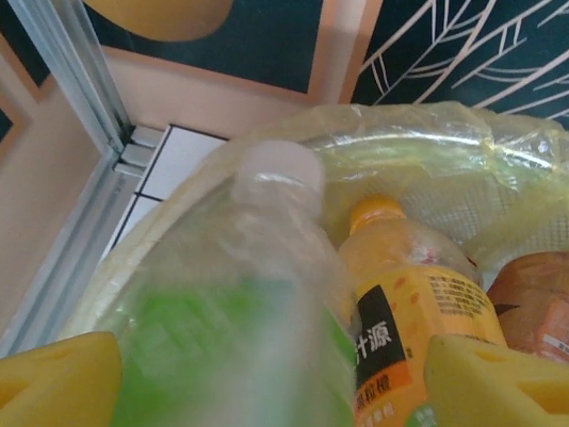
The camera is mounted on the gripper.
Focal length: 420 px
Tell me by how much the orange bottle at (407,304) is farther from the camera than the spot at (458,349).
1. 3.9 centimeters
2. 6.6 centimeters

2. 6.6 centimeters

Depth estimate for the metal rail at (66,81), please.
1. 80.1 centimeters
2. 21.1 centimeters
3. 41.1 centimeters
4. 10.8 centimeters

3. 41.1 centimeters

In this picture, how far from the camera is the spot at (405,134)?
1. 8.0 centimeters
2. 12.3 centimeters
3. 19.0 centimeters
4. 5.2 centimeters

3. 19.0 centimeters

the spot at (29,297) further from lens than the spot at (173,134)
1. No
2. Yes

1. No

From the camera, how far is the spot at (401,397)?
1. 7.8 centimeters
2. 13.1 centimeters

2. 13.1 centimeters

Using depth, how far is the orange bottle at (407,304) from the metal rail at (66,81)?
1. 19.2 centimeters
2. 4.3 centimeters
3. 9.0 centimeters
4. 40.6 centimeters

4. 40.6 centimeters

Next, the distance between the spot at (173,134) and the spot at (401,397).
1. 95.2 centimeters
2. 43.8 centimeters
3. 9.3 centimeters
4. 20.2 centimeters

2. 43.8 centimeters

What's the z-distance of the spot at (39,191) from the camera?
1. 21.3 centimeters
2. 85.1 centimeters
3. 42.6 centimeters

3. 42.6 centimeters

